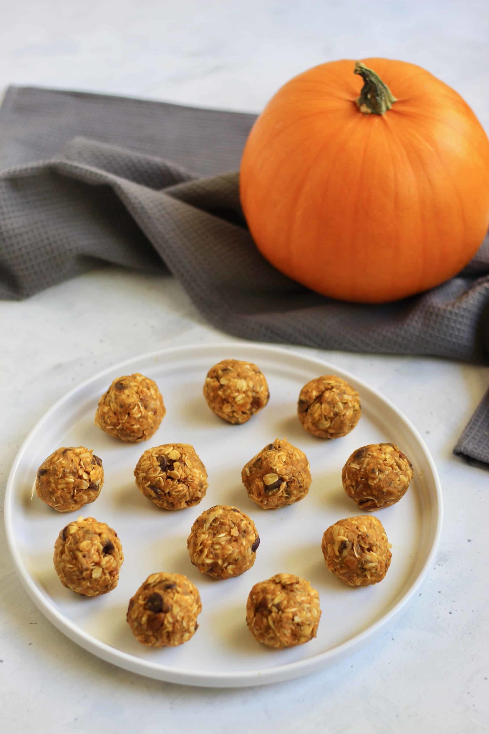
The pumpkin stem located at x=372, y=92 is roughly 24 mm across.
The oat energy ball located at x=88, y=557 is approximately 38 mm in width.
The span of the white plate located at x=225, y=487 from edge to edge is 262 mm.
Between the pumpkin stem located at x=372, y=92 and the oat energy ball located at x=88, y=557, the one closer to the camera is the oat energy ball.
